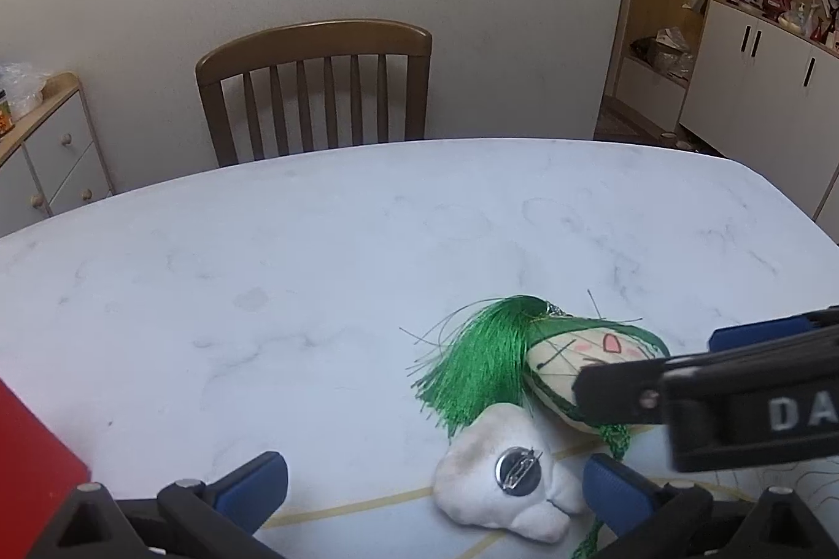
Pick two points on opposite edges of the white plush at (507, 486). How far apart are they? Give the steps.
True span ~ 3.8 cm
Edge pixels: (464, 524), (549, 451)
Apparent span = sqrt((549 - 464)**2 + (524 - 451)**2) = 112 px
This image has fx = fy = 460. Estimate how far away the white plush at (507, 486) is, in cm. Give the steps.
Depth = focal length * true span / apparent span = 460 * 3.8 / 112 = 15.6 cm
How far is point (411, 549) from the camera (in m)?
0.149
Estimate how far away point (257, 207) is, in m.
0.279
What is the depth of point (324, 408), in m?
0.185
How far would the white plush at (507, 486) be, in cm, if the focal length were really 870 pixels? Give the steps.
Depth = focal length * true span / apparent span = 870 * 3.8 / 112 = 29.5 cm
